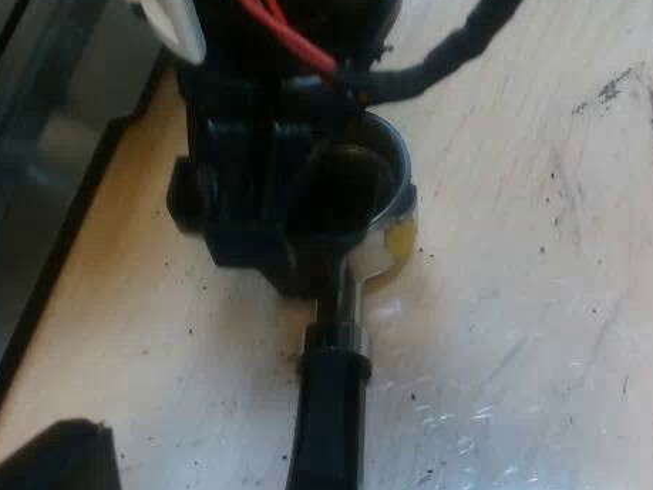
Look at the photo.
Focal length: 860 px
[request] Please estimate how far the table at (584, 268) lies from the holder at (353, 304).
[reply] 8.6 centimeters
[request] Please estimate how far the surface at (565, 366) lies from the surface at (595, 338).
[reply] 1.5 centimeters
[request] Please estimate how far the surface at (458, 79) lies from the surface at (407, 2).
[reply] 4.8 centimeters
[request] Please estimate how far the surface at (160, 302) lies from the surface at (413, 56).
[reply] 14.9 centimeters
[request] which one closer to camera, the surface at (413, 56) or the holder at (353, 304)?
[reply] the holder at (353, 304)
[request] Estimate depth: the table at (584, 268).
[reply] 31.4 centimeters
